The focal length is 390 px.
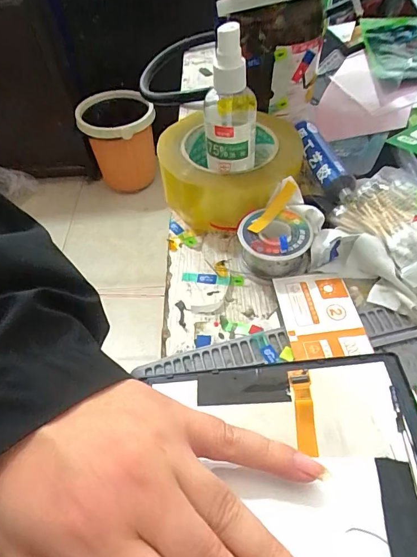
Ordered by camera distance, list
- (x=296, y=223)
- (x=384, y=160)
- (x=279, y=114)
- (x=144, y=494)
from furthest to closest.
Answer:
(x=279, y=114), (x=384, y=160), (x=296, y=223), (x=144, y=494)

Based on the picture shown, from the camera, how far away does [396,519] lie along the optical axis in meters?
0.179

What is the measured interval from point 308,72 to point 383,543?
13.96 inches

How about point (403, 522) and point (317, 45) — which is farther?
point (317, 45)

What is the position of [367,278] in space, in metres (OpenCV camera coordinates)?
(0.118, 0.000, 0.288)

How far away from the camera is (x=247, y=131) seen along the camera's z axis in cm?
29.0

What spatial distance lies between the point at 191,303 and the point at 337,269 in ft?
0.373

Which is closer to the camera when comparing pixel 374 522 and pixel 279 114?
pixel 374 522

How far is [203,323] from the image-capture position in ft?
0.910

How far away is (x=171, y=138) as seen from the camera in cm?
34.8

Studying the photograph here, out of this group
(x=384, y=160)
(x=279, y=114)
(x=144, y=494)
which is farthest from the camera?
(x=279, y=114)

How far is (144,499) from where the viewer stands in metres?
0.148

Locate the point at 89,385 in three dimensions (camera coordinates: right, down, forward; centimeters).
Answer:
(-5.5, 5.0, 18.1)

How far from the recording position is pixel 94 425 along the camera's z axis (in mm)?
164

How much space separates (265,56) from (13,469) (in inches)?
13.80

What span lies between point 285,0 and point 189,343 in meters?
0.286

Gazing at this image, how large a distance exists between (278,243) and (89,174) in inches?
58.96

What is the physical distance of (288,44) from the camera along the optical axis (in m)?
0.332

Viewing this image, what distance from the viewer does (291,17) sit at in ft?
1.052

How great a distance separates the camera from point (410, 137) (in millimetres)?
307

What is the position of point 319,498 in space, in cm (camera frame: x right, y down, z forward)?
(5.3, 10.6, 18.5)

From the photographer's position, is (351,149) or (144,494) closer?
(144,494)

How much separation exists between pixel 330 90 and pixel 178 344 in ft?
1.113
